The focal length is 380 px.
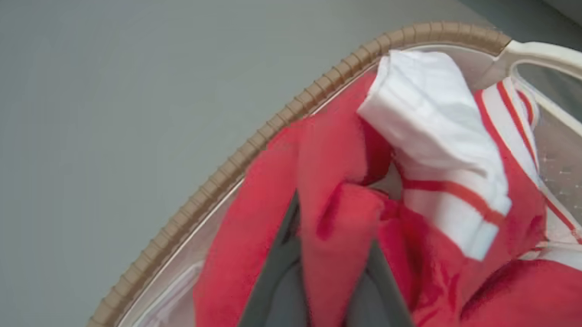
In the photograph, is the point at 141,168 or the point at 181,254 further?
the point at 141,168

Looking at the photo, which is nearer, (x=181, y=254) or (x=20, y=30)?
(x=181, y=254)

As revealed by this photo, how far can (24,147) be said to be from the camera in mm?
379

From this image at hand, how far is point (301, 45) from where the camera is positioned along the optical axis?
0.39 metres

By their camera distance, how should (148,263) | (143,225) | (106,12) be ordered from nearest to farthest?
1. (148,263)
2. (143,225)
3. (106,12)

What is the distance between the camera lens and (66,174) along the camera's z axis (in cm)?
36.7

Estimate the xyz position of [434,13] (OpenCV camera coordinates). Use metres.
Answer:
(0.154, -0.160, 0.396)

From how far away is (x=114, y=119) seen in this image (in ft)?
1.25

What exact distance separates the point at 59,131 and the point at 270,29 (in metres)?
0.24

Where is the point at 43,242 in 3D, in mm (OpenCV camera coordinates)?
(-230, 74, 348)

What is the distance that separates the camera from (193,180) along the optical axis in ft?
1.17

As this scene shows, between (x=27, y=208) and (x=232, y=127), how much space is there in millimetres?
211

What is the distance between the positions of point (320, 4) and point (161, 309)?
342 millimetres

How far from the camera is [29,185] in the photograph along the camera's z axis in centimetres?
36.7

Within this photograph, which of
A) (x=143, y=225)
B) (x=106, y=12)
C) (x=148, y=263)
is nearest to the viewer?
(x=148, y=263)

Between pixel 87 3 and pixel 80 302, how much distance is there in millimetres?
315

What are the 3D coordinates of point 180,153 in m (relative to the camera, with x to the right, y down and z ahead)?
(-0.105, -0.009, 0.366)

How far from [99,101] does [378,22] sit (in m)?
0.30

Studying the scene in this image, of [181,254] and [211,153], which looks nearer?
[181,254]

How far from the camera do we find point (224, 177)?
20.7 centimetres

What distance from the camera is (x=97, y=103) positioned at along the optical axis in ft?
1.27

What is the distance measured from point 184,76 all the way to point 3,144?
0.19 metres

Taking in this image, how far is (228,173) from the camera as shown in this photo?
0.688 feet
